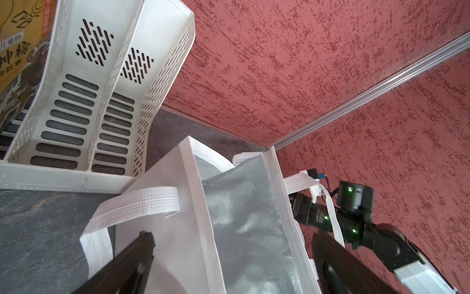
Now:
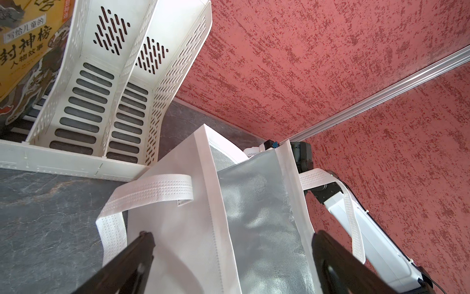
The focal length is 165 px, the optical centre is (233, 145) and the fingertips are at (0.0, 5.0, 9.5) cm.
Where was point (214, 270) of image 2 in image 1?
[201, 280]
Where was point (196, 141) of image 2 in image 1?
[181, 153]
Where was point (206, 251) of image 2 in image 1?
[193, 261]
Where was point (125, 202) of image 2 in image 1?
[110, 218]
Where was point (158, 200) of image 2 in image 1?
[143, 213]
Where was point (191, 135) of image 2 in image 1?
[177, 145]
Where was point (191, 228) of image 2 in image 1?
[178, 239]
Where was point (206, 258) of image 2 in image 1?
[194, 268]
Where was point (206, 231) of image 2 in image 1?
[193, 241]
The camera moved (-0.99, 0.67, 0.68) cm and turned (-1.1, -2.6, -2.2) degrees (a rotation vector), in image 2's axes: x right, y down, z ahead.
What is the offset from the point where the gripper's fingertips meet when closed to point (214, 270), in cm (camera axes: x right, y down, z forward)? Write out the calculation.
Match in image 1: (201, 280)
Lens distortion: small, but non-square pixels can throw off triangulation
Depth: about 15.8 cm
Right of the camera: about -1.8 cm
Down from the camera: about 11.2 cm
From the fingertips = (right, down, depth) - fingertips = (-1.8, 11.2, 15.8) - (0.0, 5.0, 9.5) = (-1.8, 6.2, 6.3) cm
Would the fingertips close on that exact spot? no
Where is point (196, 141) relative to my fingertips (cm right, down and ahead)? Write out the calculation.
Match in image 1: (181, 153)
Lens distortion: small
Corrected for the turn = (181, 153) rotated by (1.1, 2.6, 2.2) degrees = (189, 148)
Shift in x = 189 - 196 = -7 px, too small to triangulate
Depth: about 19.3 cm
Right of the camera = (x - centre x) * depth / focal length = (196 - 233) * 19.3 / 165 = -4.3 cm
Down from the camera = (y - centre y) * depth / focal length = (141 - 145) * 19.3 / 165 = -0.5 cm
From the fingertips = (right, down, depth) - fingertips = (-4.3, -0.5, 19.3) - (0.0, 5.0, 9.5) = (-4.3, -5.5, 9.8) cm
Would the fingertips close on that exact spot? no
